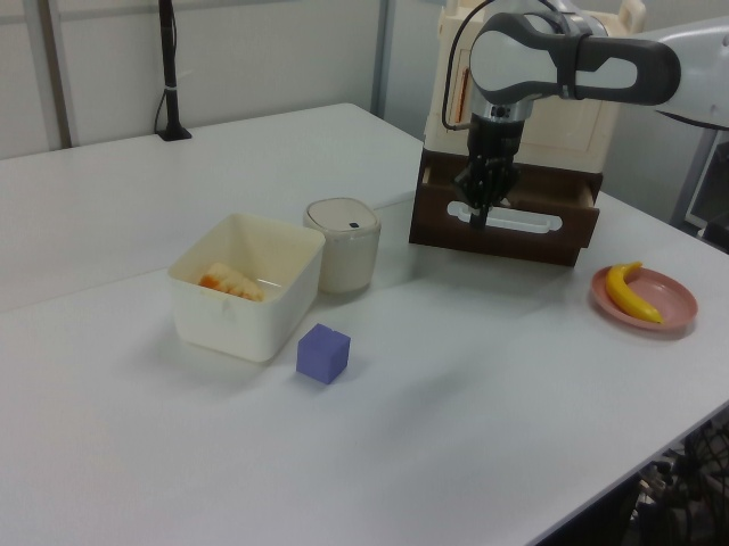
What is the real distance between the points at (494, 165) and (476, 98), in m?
0.108
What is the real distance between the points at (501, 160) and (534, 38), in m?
0.272
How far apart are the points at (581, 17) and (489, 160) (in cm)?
23.4
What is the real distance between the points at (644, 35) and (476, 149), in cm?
32.3
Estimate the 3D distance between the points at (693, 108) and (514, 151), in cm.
32.0
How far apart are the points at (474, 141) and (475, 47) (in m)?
0.193
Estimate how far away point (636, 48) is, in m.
0.664
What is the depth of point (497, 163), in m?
0.999
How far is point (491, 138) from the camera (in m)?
0.951
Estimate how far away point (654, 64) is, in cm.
65.5
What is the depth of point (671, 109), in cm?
67.8
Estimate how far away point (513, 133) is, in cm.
94.9
